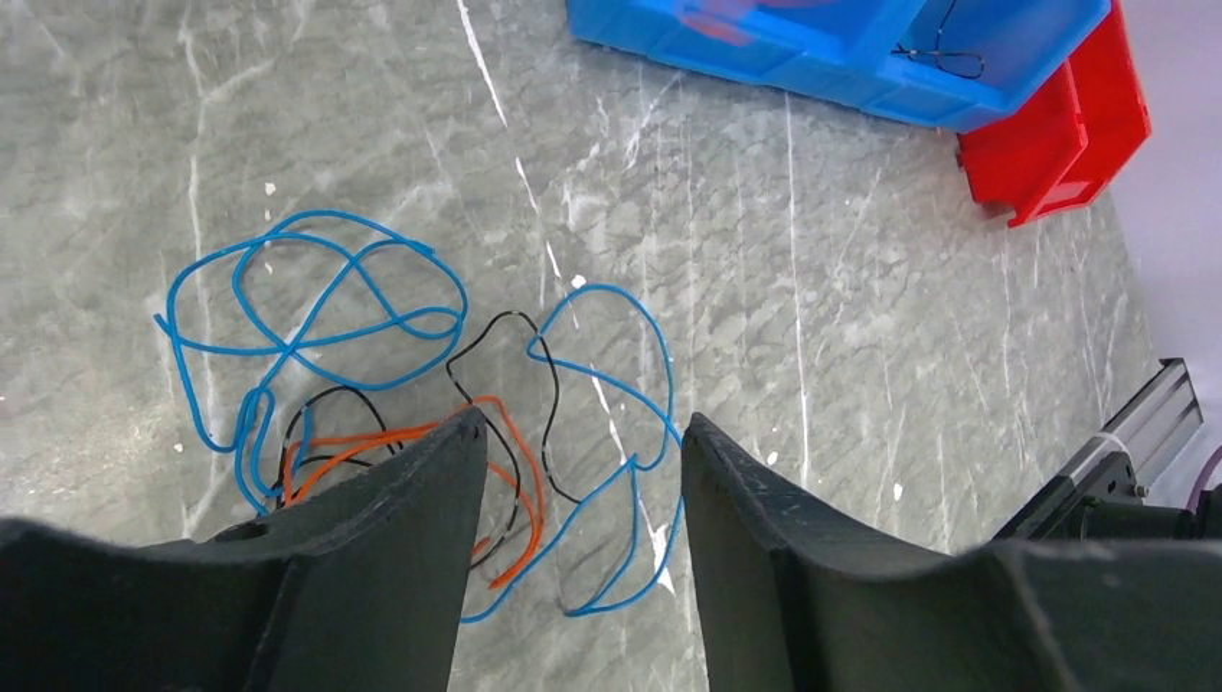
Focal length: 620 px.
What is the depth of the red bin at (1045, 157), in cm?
43.9
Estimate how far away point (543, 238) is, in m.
0.279
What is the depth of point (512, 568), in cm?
25.0
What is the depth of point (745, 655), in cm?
7.9
